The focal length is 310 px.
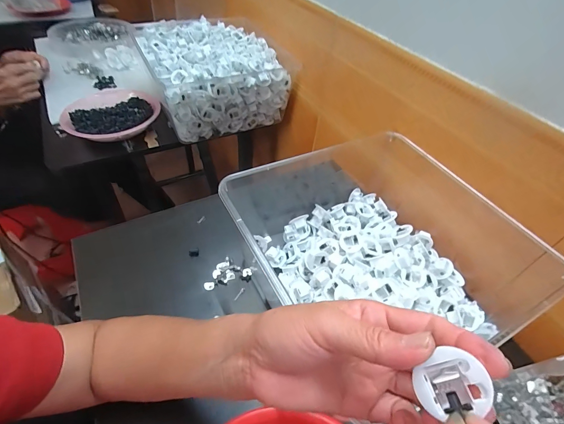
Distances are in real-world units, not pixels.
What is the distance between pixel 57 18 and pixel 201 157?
687 millimetres

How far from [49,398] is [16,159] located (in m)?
0.823

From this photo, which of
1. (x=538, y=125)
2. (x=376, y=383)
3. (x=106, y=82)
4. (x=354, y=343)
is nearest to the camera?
(x=354, y=343)

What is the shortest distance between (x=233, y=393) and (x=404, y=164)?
0.425 meters

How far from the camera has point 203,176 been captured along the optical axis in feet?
2.824

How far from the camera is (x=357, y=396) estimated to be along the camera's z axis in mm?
192

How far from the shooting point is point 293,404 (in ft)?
0.627

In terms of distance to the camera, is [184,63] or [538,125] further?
[184,63]

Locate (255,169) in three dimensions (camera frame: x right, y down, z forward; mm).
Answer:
(-34, -55, 406)

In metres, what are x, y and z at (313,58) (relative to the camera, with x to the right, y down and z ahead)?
(0.067, -0.326, 0.658)

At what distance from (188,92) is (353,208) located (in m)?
0.367

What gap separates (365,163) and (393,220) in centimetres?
10.7

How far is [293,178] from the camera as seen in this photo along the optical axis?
57.8cm

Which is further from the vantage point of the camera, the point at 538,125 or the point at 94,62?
the point at 94,62

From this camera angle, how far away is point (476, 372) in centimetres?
14.3

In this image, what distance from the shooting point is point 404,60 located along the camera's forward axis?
43.0cm

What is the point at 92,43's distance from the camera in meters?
0.884

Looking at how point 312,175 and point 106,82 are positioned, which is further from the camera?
point 106,82

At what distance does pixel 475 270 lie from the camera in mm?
454

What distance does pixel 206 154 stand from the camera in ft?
2.658

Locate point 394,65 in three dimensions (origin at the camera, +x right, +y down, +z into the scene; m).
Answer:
(0.165, -0.214, 0.453)

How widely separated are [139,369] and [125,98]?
2.067 feet

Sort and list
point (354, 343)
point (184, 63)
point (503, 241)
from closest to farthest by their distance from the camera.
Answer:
1. point (354, 343)
2. point (503, 241)
3. point (184, 63)
